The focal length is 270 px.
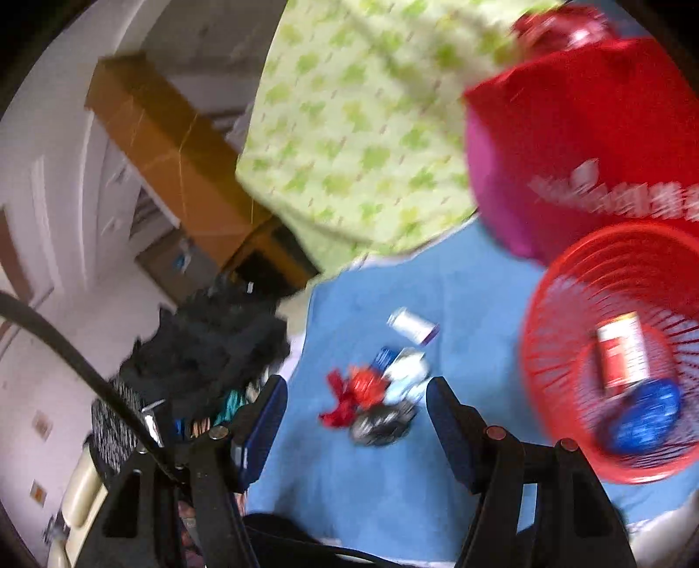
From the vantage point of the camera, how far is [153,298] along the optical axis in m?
3.572

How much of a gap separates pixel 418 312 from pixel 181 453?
1.901ft

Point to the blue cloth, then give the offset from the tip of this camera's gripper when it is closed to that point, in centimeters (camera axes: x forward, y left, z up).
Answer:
[393,471], offset (21.3, -5.7, -20.8)

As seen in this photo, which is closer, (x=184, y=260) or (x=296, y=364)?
(x=296, y=364)

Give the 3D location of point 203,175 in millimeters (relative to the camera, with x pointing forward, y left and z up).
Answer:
(1018, 720, 629)

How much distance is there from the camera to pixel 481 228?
2.215 ft

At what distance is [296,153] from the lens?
105.0 cm

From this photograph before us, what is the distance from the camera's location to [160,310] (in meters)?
1.031

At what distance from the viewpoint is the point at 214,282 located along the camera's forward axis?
4.162ft

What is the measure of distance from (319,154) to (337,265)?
54.9 centimetres

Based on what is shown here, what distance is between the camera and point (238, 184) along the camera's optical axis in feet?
3.854

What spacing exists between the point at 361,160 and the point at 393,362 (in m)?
0.886

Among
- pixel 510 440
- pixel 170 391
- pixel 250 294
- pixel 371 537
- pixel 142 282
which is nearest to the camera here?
pixel 510 440

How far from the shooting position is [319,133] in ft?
3.170

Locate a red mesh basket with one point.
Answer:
(563, 349)

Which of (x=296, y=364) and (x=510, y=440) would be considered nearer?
(x=510, y=440)

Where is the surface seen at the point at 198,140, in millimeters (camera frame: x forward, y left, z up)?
(1046, 831, 897)

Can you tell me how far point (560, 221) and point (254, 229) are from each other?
119.0 centimetres

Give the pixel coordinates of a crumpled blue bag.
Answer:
(642,419)

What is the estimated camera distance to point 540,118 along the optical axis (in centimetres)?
16.5
